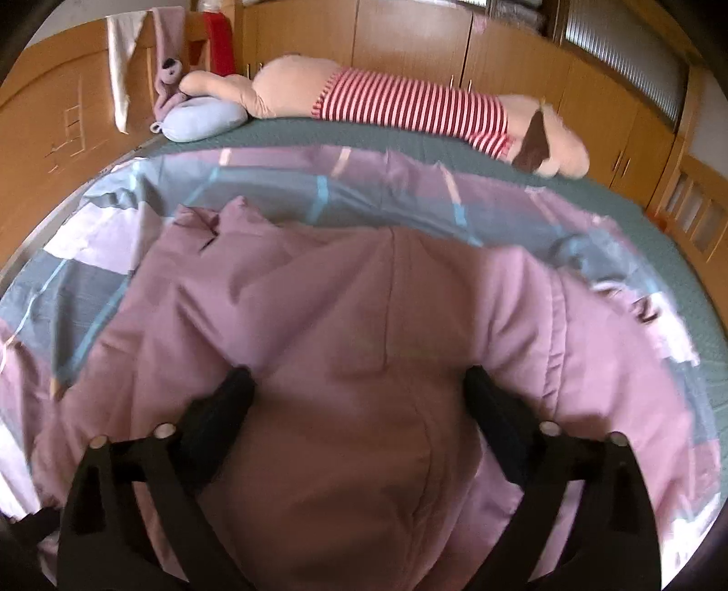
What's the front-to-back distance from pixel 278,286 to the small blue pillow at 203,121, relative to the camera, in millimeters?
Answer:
395 mm
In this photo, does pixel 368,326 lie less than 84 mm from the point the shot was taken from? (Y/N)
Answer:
N
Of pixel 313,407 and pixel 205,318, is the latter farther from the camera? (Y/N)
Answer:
Y
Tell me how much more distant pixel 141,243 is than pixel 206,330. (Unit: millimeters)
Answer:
137 mm
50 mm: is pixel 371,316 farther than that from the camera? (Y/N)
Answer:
Y
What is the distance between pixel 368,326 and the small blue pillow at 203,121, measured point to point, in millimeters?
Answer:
713 mm
